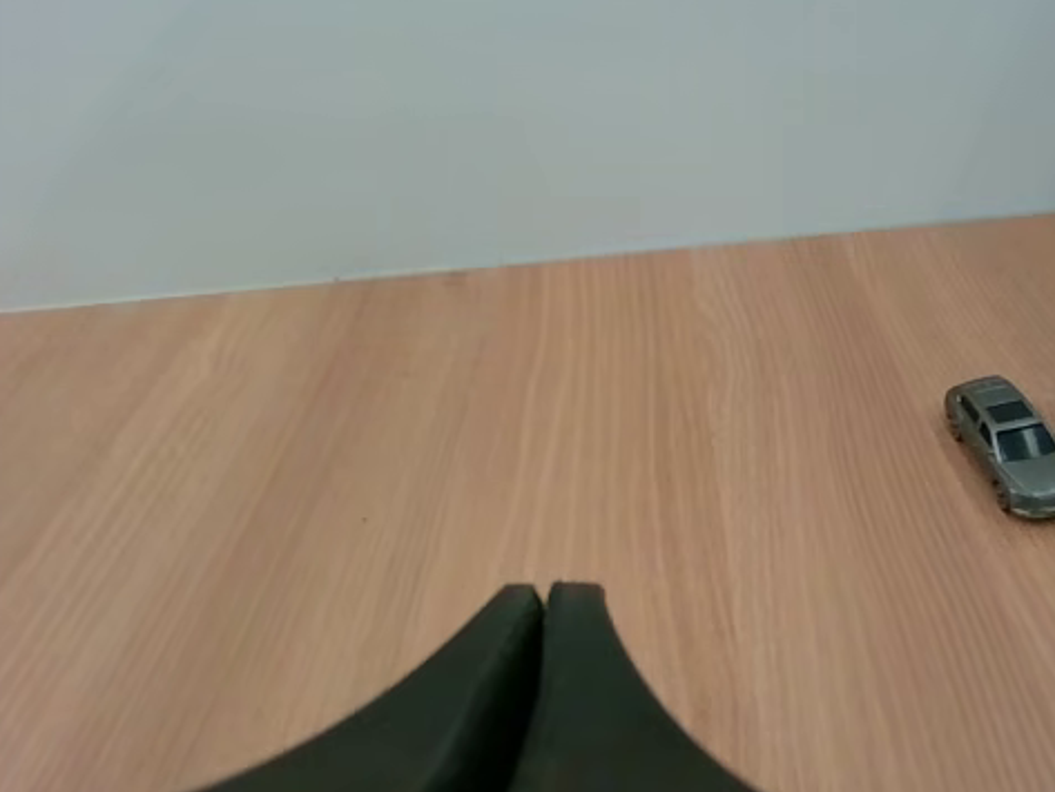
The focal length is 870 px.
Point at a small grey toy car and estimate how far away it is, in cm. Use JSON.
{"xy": [1038, 485], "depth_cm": 28.7}
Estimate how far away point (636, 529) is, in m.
0.31
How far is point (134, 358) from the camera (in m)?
0.44
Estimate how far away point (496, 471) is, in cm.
34.1
